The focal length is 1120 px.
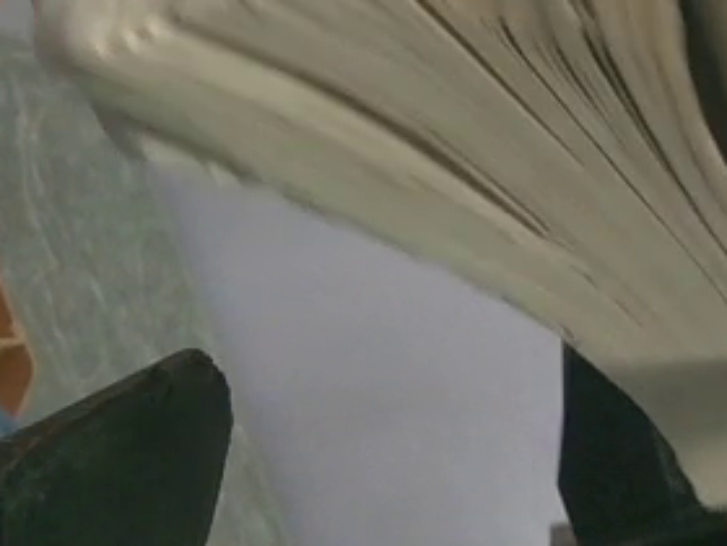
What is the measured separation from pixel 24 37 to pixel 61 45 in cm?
70.7

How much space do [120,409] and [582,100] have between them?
0.064m

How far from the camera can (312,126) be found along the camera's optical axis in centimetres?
9.5

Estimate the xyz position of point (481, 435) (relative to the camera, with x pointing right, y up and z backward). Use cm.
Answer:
(8.5, -11.4, -79.2)

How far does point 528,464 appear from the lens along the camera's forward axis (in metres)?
0.779

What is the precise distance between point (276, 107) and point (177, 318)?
69.8 centimetres

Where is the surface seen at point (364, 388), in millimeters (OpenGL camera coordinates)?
(4, -83, -824)

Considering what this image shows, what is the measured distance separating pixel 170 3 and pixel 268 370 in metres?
0.770

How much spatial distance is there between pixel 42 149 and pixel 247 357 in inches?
8.58

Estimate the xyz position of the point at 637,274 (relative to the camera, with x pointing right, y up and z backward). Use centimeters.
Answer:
(2.7, 0.0, -10.8)

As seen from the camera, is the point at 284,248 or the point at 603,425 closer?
the point at 603,425

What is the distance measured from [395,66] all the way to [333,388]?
0.748m

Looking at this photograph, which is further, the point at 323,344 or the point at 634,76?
the point at 323,344

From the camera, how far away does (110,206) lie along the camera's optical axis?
30.29 inches

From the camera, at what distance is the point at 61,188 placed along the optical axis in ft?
2.386

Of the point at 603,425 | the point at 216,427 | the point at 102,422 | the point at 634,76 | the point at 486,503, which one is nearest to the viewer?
the point at 634,76

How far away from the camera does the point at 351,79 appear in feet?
0.304

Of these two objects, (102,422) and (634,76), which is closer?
(634,76)

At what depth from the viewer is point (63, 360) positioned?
0.649 metres

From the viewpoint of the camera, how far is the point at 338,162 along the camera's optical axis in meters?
0.098

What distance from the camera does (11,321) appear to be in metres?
0.471

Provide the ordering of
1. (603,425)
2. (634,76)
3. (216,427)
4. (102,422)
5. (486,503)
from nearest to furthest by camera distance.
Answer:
(634,76) → (102,422) → (216,427) → (603,425) → (486,503)

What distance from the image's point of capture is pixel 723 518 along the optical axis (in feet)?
0.722
